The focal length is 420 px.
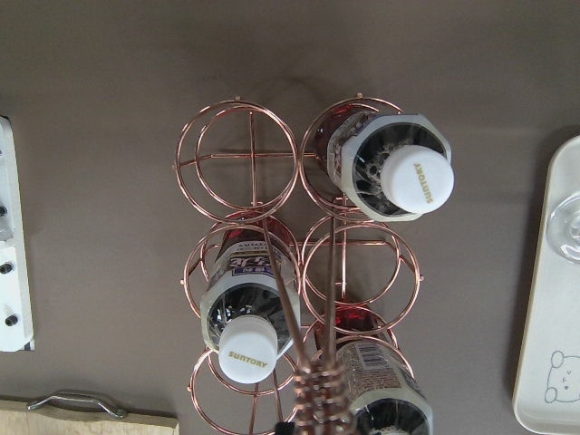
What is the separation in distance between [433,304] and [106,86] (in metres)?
0.39

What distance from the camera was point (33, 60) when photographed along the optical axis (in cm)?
40.8

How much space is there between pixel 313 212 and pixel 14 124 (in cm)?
31.3

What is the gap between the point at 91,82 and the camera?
16.07 inches

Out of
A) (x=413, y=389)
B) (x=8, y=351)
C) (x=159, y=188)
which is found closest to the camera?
(x=413, y=389)

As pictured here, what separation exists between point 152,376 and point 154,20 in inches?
14.58

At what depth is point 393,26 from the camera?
0.37 meters

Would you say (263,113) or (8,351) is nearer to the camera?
(263,113)

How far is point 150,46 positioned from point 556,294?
0.46 meters

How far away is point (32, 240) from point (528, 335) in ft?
1.72

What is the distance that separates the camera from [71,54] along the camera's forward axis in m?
0.40

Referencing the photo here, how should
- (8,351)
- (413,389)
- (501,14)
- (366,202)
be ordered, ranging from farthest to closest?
1. (8,351)
2. (501,14)
3. (413,389)
4. (366,202)

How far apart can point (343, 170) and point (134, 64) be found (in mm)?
267

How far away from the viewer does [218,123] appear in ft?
1.33

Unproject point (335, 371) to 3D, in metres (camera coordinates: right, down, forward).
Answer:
(0.014, 0.047, 0.131)

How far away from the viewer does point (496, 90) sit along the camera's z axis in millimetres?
378

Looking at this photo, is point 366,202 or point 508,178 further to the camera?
point 508,178

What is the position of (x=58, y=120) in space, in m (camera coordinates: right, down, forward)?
(-0.231, -0.100, 0.419)

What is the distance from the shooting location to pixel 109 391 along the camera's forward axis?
0.48 m

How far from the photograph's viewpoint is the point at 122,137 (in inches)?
16.41

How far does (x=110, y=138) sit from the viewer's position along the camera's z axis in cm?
41.8

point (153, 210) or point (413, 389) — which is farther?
point (153, 210)

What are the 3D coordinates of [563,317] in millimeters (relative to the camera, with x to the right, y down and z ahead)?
(270, 97, 416)
